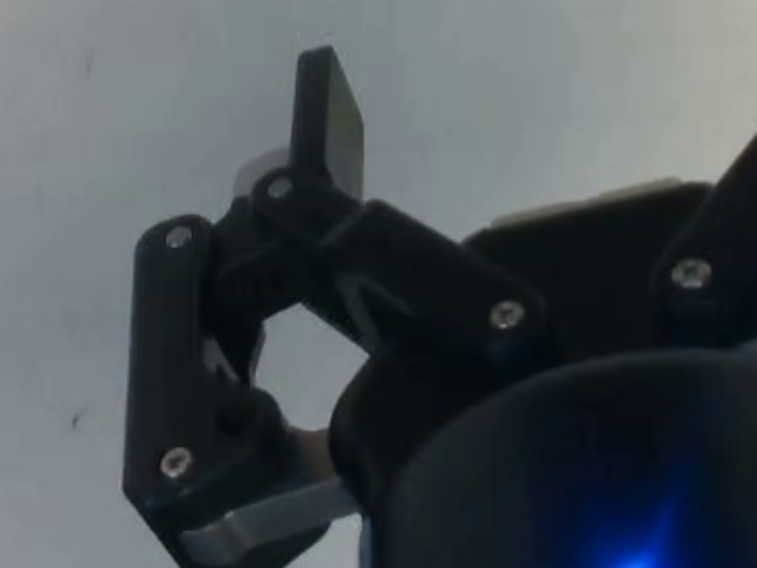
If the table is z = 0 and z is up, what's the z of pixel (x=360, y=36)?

0 cm

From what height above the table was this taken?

32 cm

